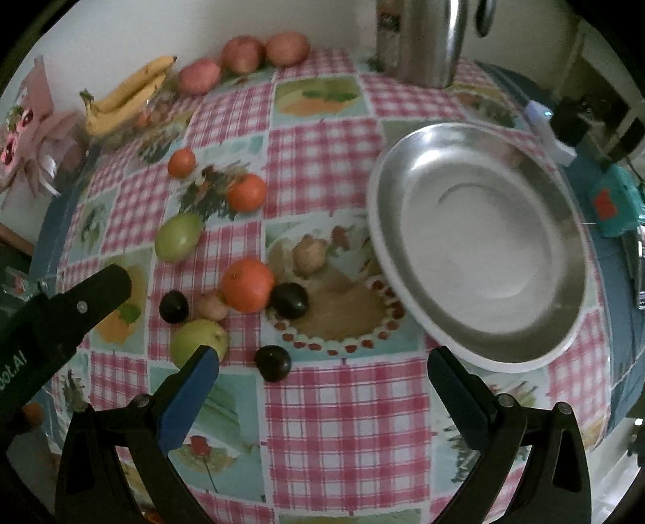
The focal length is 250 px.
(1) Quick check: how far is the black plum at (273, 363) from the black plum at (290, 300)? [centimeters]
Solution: Somewhere around 4.5cm.
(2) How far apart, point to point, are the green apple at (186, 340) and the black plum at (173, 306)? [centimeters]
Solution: Somewhere around 4.0cm.
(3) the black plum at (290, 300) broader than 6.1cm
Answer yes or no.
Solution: no
